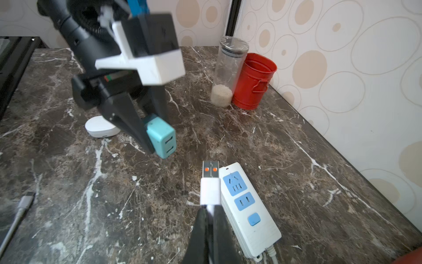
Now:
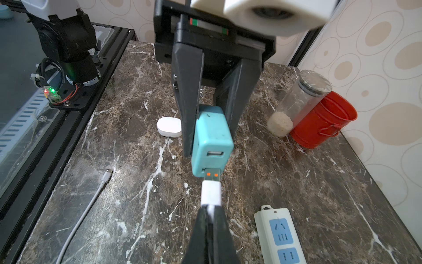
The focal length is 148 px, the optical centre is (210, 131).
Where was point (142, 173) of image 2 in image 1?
[77, 183]
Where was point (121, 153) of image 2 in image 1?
[44, 171]
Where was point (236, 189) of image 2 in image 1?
[190, 164]
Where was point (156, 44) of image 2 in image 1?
moved
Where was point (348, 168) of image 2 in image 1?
[285, 116]
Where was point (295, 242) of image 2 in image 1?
[248, 187]
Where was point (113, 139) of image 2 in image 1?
[30, 159]
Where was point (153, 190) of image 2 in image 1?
[95, 195]
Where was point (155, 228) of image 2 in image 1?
[104, 232]
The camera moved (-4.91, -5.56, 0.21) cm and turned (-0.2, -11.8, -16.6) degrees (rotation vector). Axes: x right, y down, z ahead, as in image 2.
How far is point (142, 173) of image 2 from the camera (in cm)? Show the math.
In image 1: (77, 183)
Lens distortion: small
With the camera's turn undone = (77, 183) rotated by (0.2, 11.8, 16.6) degrees = (117, 145)
Disparity in y = 145 - 173 = -28 px
Pixels from centre = 145 - 131 = 14 px
Depth = (focal length * move down - pixels from centre * move ahead) / disparity = (148 * (-5.56) - 14 * 0.21) / (-28) = (-822.88 - 2.94) / (-28) = -825.82 / (-28) = 29.5 cm
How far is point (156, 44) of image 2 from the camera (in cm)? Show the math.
In image 1: it moved, so can't triangulate
Estimated depth ≈ 11.8 cm
